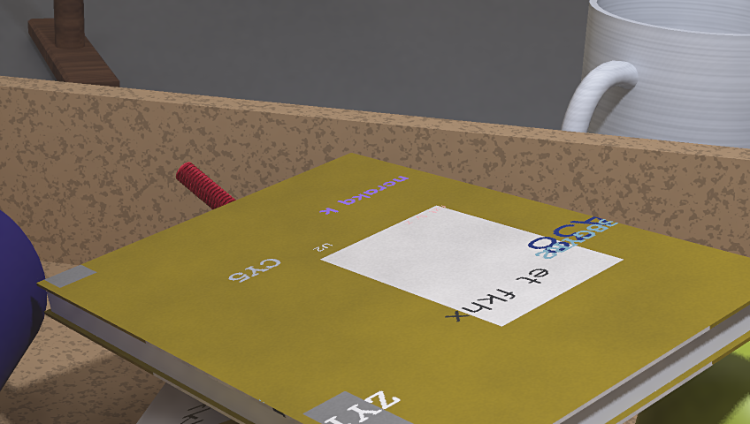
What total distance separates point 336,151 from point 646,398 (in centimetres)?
22.7

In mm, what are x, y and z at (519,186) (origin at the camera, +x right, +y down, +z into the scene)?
(54, -9, 501)

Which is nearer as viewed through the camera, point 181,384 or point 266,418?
point 266,418

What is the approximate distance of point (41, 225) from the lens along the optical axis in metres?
0.544

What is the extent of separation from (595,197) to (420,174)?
9.2cm

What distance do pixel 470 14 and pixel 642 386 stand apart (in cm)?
76.0

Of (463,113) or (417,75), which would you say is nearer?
(463,113)

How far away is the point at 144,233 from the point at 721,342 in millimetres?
277

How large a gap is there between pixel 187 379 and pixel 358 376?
0.052m

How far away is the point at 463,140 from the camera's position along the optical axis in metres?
0.499

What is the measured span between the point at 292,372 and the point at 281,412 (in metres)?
0.018

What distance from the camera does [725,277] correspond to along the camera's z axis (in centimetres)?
33.4

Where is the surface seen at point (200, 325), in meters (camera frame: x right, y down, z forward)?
(-0.046, 0.030, 0.354)

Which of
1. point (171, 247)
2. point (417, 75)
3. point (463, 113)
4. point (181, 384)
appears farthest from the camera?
point (417, 75)

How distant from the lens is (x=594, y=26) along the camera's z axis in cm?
54.6

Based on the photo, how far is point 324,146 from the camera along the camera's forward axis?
51.0 cm

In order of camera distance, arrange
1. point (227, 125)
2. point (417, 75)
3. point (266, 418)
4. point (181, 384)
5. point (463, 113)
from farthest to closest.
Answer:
point (417, 75), point (463, 113), point (227, 125), point (181, 384), point (266, 418)

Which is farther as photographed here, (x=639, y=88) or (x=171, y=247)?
(x=639, y=88)

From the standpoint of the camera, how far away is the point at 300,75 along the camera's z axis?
0.849m

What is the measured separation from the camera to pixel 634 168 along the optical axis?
0.491m

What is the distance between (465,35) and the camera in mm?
972

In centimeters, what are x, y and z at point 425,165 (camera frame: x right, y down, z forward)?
(1.9, -1.7, 50.5)

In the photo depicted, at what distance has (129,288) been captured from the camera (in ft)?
1.260
